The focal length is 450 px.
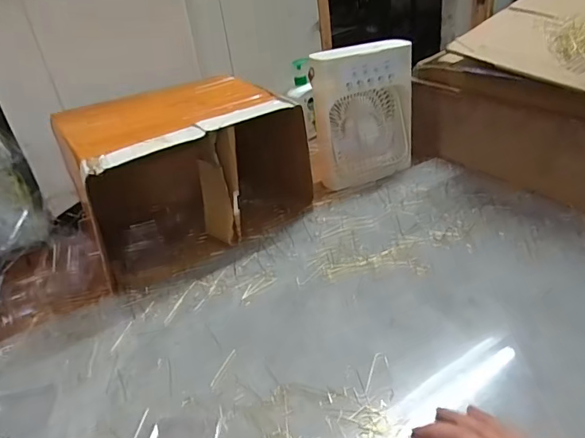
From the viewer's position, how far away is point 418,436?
41.3 centimetres

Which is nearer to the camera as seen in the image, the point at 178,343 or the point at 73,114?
the point at 178,343

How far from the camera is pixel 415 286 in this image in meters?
0.604

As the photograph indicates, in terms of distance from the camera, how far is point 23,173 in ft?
2.759

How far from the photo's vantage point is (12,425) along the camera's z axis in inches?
19.55

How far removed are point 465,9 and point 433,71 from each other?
91.2 centimetres

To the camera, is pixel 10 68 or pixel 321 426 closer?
pixel 321 426

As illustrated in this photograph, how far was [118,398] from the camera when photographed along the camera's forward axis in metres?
0.509

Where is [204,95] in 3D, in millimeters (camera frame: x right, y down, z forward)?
(-152, -215, 792)

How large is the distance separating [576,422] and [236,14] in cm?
99.2

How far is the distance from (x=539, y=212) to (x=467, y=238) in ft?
0.491

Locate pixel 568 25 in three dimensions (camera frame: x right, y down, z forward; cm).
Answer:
(45.6, -32.1, 71.4)

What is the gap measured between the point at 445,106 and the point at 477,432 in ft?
2.236

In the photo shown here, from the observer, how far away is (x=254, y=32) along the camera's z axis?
3.501 feet

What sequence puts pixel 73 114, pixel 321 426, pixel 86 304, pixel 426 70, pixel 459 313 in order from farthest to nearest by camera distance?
pixel 426 70
pixel 73 114
pixel 86 304
pixel 459 313
pixel 321 426

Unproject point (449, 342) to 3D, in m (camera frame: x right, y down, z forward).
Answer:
(0.185, 0.146, 0.517)

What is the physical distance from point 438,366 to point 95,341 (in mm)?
427

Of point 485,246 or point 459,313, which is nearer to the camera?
point 459,313

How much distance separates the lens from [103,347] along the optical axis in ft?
1.914

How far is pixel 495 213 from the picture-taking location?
2.456 ft

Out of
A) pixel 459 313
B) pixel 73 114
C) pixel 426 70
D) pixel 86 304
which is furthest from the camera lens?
pixel 426 70

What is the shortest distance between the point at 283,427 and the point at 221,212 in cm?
36.3

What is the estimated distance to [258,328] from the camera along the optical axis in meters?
0.574
